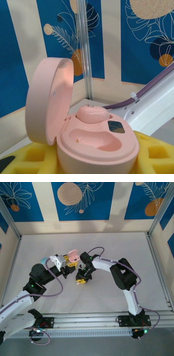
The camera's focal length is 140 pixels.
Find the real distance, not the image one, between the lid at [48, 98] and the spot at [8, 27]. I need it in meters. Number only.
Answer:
0.608
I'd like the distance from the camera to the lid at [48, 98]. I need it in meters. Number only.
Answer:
0.051
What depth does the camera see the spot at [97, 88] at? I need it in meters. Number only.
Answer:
0.949
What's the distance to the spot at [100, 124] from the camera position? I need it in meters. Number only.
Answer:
0.079
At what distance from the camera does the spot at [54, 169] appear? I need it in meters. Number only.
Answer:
0.056
